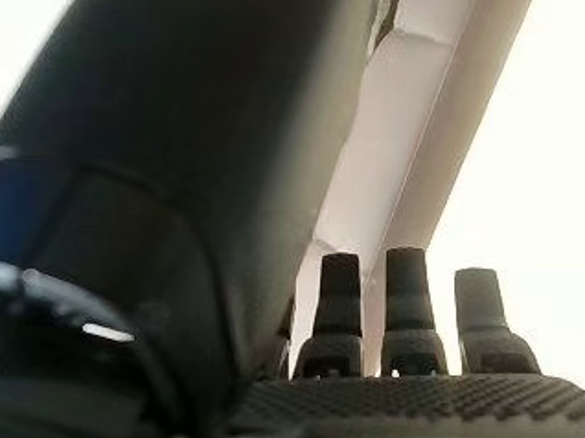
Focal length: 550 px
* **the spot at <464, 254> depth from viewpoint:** 72 centimeters
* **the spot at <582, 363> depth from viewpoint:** 59 centimeters
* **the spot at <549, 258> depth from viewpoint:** 63 centimeters
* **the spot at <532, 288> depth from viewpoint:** 64 centimeters
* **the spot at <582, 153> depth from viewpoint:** 61 centimeters
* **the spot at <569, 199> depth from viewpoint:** 62 centimeters
